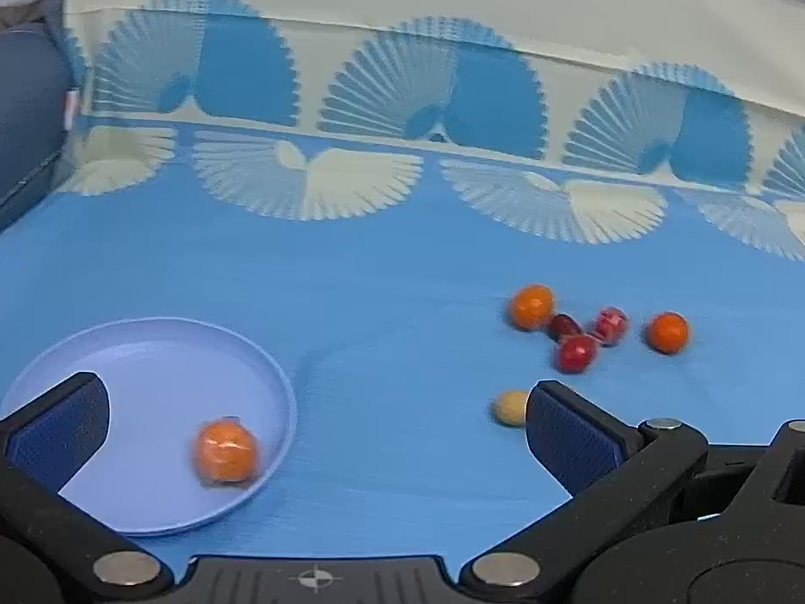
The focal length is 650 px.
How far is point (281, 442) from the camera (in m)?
0.389
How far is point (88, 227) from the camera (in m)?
0.660
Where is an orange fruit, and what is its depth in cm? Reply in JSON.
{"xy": [531, 308], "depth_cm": 51.5}
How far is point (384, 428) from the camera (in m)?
0.432
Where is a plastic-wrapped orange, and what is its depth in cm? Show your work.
Pixel: (225, 448)
Endpoints: (193, 449), (258, 449)
Size in pixels = 258 − 193 = 65 px
True size ≈ 4.0 cm
Distance = focal length × true size / size in pixels = 650 × 4.0 / 65 = 40.0 cm
